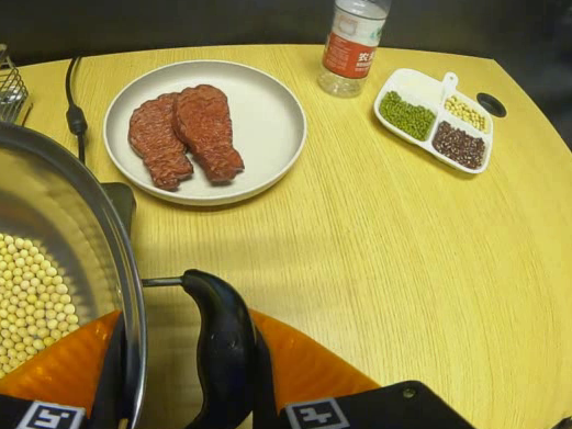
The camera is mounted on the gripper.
- Looking at this photo, is pixel (460,200) or pixel (335,283) farther from where the picture was taken?
= pixel (460,200)
- does pixel (108,132) exceed 60 centimetres in distance from the camera
Answer yes or no.
= no
- If I drew a straight line from pixel (335,283) to pixel (313,356), how long would it be? I need it in cm. Leave out the unit.
= 19.7
- Pixel (32,325) is further than pixel (313,356) by how much? I need it in cm. Leave out the unit.
= 4.2
- what depth is pixel (6,277) at
I need it in cm. Leave out the unit.
= 15.7
- Measure pixel (460,200) to pixel (32,325), straight line. I need it in cm. Leave out the unit.
= 40.4
